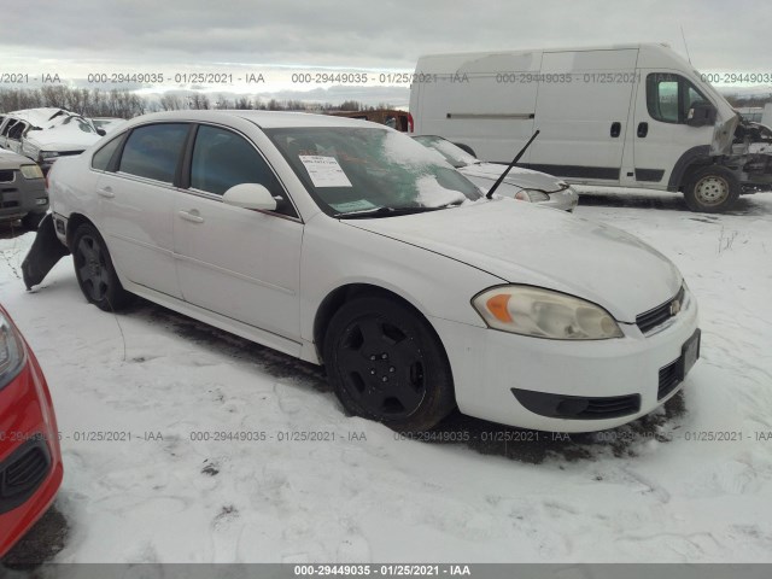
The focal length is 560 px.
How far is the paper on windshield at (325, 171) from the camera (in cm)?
306.9
